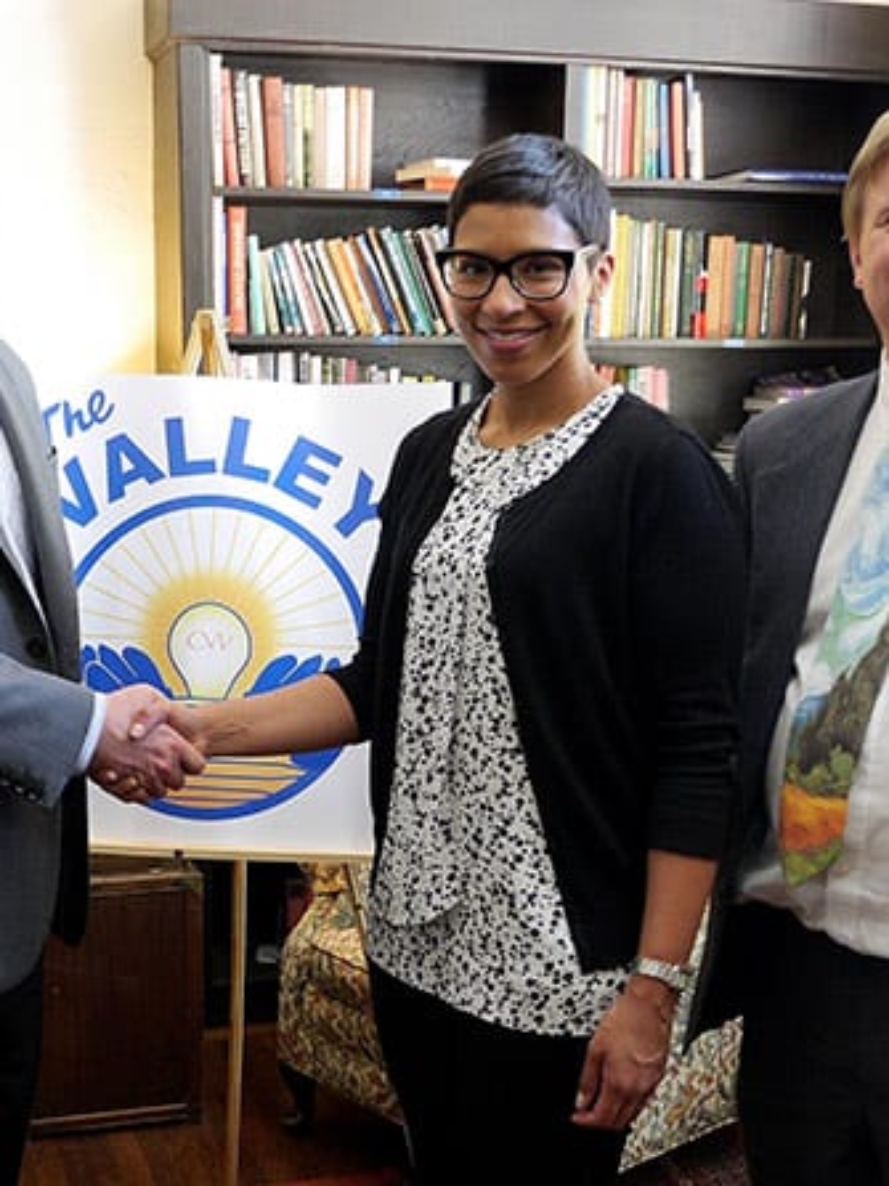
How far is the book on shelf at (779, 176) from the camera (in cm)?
348.4
